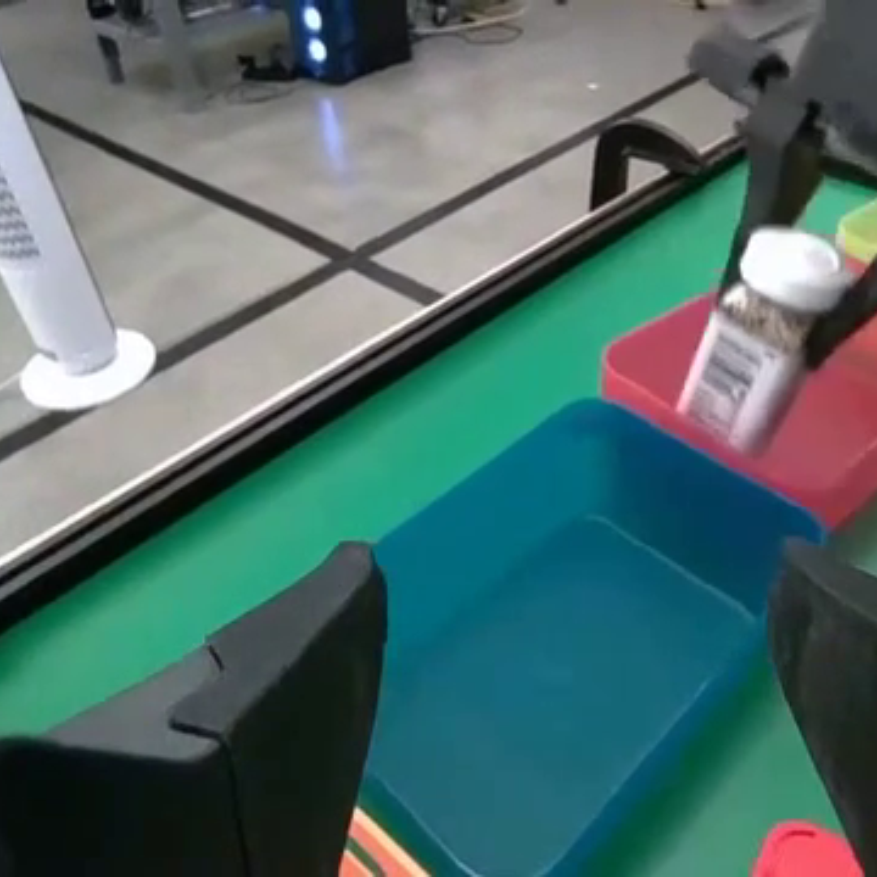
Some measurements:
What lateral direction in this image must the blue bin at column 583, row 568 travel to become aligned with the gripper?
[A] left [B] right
A
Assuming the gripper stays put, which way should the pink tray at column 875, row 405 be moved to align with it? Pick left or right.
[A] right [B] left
B
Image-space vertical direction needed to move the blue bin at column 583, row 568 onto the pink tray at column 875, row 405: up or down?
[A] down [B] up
B
